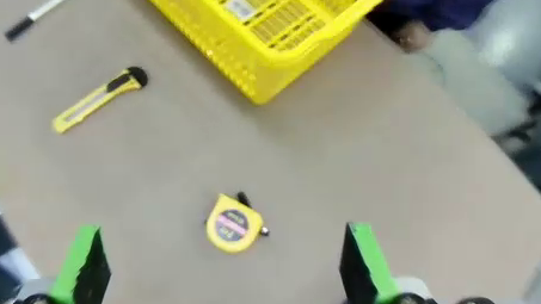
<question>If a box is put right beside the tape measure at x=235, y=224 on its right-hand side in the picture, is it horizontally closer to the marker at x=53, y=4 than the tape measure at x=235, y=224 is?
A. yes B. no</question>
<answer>B</answer>
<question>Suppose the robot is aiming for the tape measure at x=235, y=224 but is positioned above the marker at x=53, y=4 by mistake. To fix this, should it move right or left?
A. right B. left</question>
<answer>A</answer>
